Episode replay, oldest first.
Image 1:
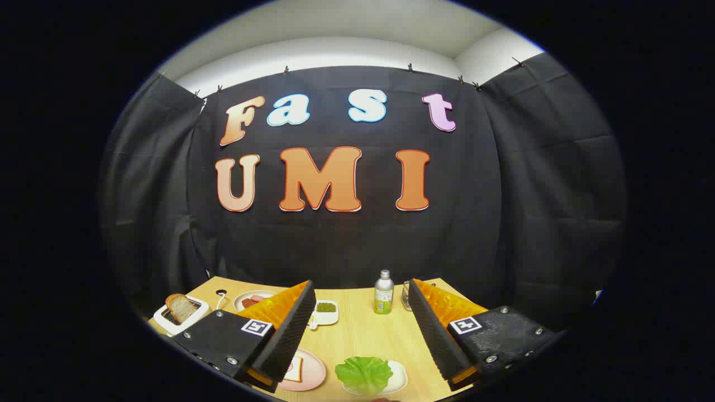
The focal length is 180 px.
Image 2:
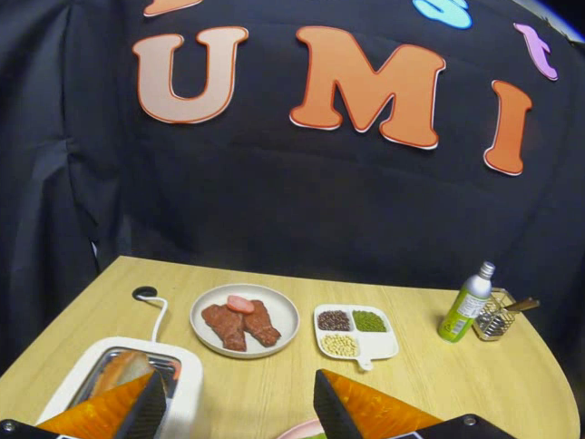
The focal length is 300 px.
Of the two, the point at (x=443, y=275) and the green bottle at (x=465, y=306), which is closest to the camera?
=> green bottle at (x=465, y=306)
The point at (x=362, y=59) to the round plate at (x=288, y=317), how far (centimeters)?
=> 66.4
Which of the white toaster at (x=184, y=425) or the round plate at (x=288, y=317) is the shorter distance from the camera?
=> white toaster
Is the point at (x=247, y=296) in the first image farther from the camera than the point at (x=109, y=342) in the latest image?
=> yes
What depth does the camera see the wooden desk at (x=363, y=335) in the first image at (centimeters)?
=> 41.1
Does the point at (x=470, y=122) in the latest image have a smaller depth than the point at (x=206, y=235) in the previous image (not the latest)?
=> yes
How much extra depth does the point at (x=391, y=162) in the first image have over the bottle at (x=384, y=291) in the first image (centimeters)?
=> 28.2
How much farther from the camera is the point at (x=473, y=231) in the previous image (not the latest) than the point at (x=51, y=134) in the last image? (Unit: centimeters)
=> 22.9
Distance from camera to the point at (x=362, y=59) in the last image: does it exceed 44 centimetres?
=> yes
